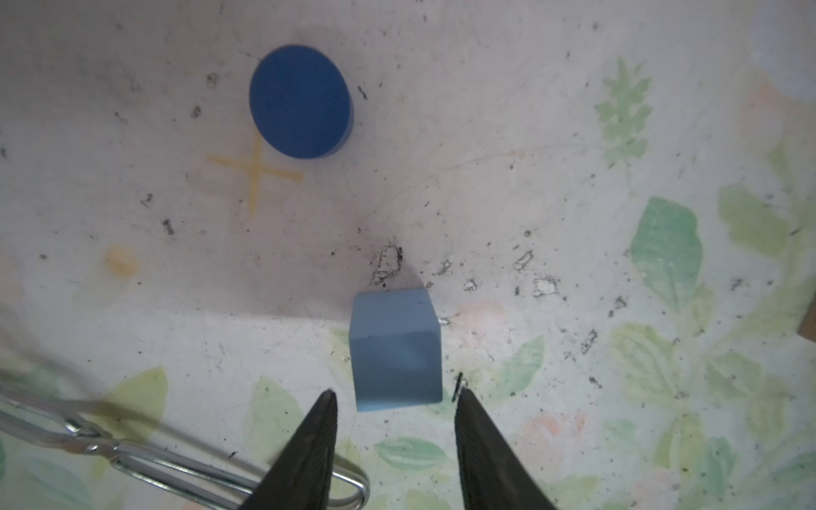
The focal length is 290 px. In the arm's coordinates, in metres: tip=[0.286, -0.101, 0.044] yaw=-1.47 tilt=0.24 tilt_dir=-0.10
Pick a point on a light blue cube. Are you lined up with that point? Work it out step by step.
Light blue cube: pixel (395, 349)
Where the gripper would land: (394, 398)
Offset right in the image ≈ 0.000 m
Offset up in the image ≈ 0.018 m
Image right, in the arm's axes = (cos(yaw), sin(yaw)) = (cos(-1.47), sin(-1.47)) = (0.101, -0.995)
Image up, in the arm's axes = (-sin(yaw), cos(yaw)) = (0.995, 0.101)
Move = offset right × image right + offset up × image up = 0.000 × (0.101, -0.995) + 0.018 × (0.995, 0.101) = (0.018, 0.002) m
Goal = tip + move = (0.286, -0.101) + (0.018, 0.002) = (0.304, -0.099) m
Distance to move = √(0.018² + 0.002²) = 0.018 m
Lined up (within 0.02 m)? 0.018 < 0.02, so yes
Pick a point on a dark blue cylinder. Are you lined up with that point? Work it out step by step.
Dark blue cylinder: pixel (300, 101)
Where the gripper would land: (394, 398)
Offset right in the image ≈ -0.028 m
Offset up in the image ≈ 0.091 m
Image right, in the arm's axes = (cos(yaw), sin(yaw)) = (cos(-1.47), sin(-1.47)) = (0.101, -0.995)
Image up, in the arm's axes = (-sin(yaw), cos(yaw)) = (0.995, 0.101)
Move = offset right × image right + offset up × image up = -0.028 × (0.101, -0.995) + 0.091 × (0.995, 0.101) = (0.088, 0.037) m
Goal = tip + move = (0.286, -0.101) + (0.088, 0.037) = (0.374, -0.064) m
Distance to move = √(0.088² + 0.037²) = 0.095 m
Lined up (within 0.02 m)? 0.095 ≥ 0.02, so no
